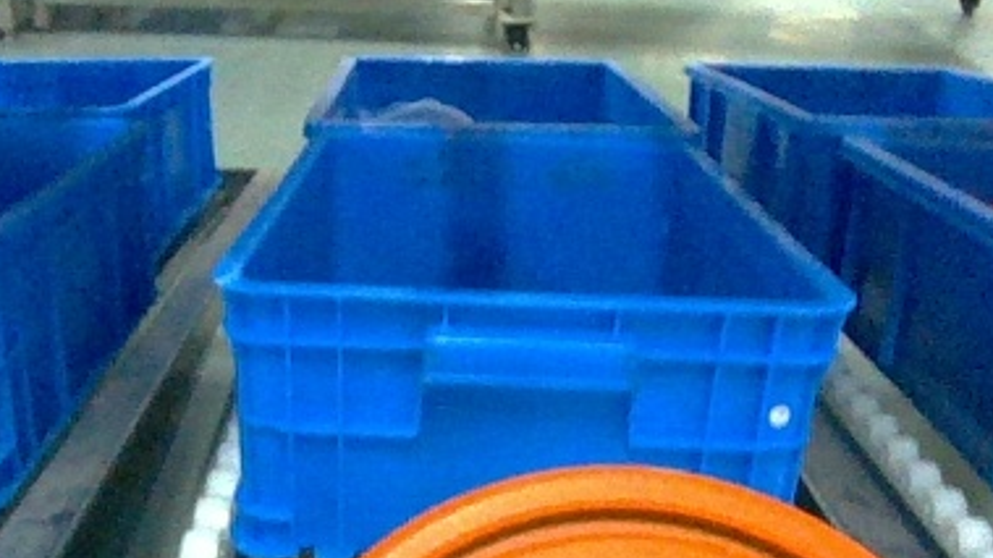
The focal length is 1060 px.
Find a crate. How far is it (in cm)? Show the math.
Position in the image: (470, 341)
Edges: (233, 352), (843, 314)
Apparent size = √((843 − 233)² + (352 − 314)²) = 611 px
True size ≈ 30.1 cm
Depth = focal length × true size ÷ apparent size = 1060 × 30.1 ÷ 611 = 52.2 cm
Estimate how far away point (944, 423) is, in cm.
76.7
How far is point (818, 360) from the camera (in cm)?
52.4
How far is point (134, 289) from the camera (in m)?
0.90
